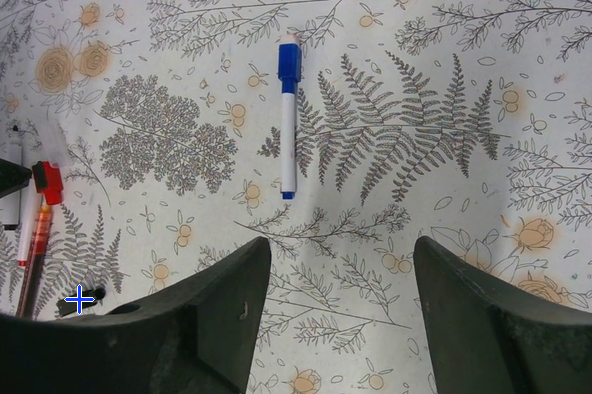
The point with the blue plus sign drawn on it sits 23.4 cm from the gripper's fingertips.
